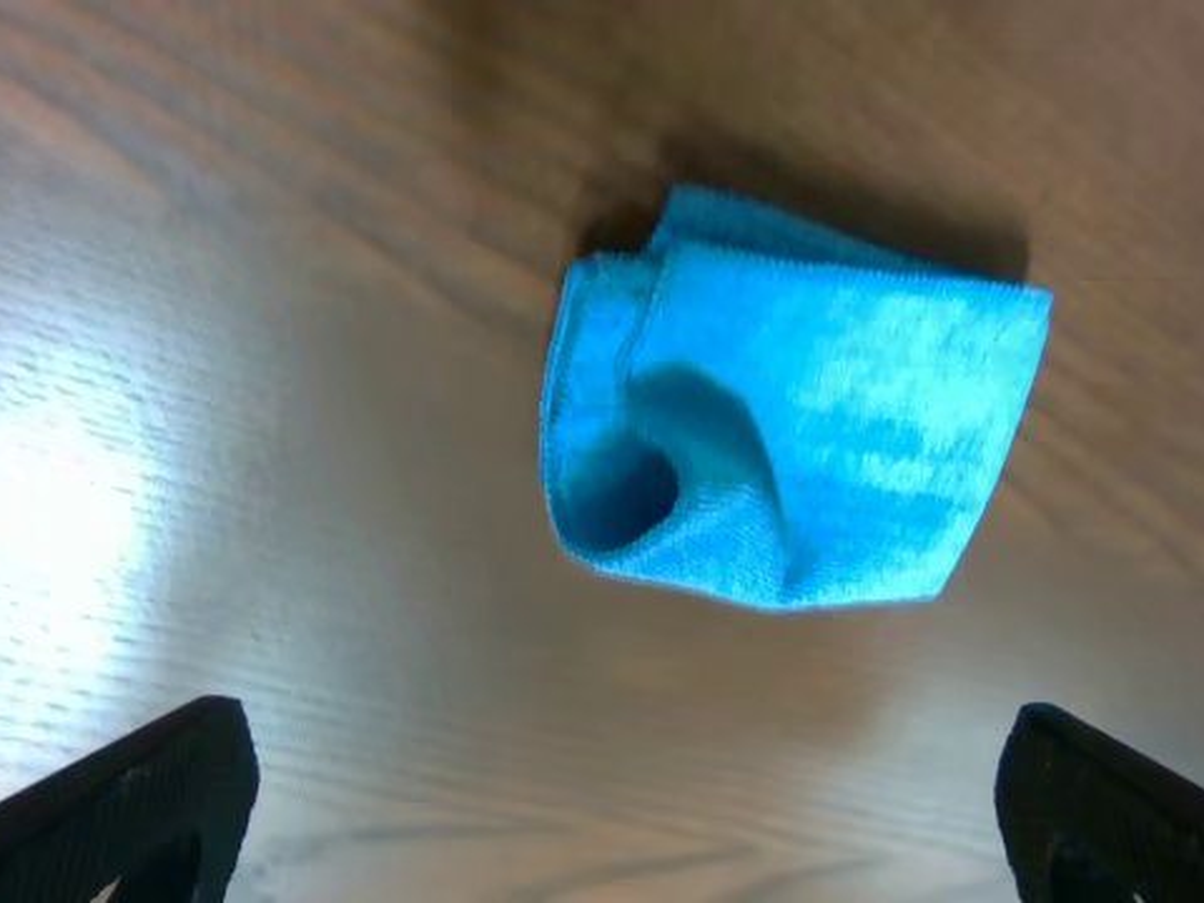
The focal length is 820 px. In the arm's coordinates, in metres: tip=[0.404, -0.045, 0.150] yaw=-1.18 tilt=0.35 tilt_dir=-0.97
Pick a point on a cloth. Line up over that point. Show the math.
Cloth: at (793, 372)
Where the gripper would land: (429, 370)
Offset right in the picture ≈ 0.099 m
Offset up in the picture ≈ 0.000 m
Picture right, in the arm's axes = (cos(yaw), sin(yaw)) = (cos(-1.18), sin(-1.18)) = (0.381, -0.925)
Picture up, in the arm's axes = (-sin(yaw), cos(yaw)) = (0.925, 0.381)
Move = offset right × picture right + offset up × picture up = 0.099 × (0.381, -0.925) + 0.000 × (0.925, 0.381) = (0.038, -0.092) m
Target = tip + move = (0.404, -0.045) + (0.038, -0.092) = (0.442, -0.137) m
Distance to move = √(0.038² + (-0.092)²) = 0.100 m
Lined up before moving (within 0.02 m)? 0.100 ≥ 0.02, so no
